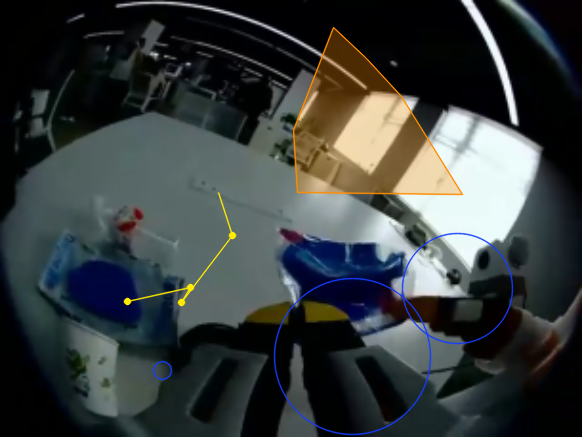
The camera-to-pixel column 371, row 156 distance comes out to 323.4 centimeters.
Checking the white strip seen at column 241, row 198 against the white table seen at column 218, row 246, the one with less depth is the white table.
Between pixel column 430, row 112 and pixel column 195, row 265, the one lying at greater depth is pixel column 430, row 112.
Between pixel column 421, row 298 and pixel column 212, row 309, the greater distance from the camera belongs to pixel column 212, row 309.
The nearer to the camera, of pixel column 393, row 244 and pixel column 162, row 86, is pixel column 393, row 244.
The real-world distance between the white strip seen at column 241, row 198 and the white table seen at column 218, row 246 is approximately 19.9 centimeters.
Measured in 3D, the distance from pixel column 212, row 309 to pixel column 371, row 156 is 358.5 centimeters.
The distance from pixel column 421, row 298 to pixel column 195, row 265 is 29.1 centimeters.
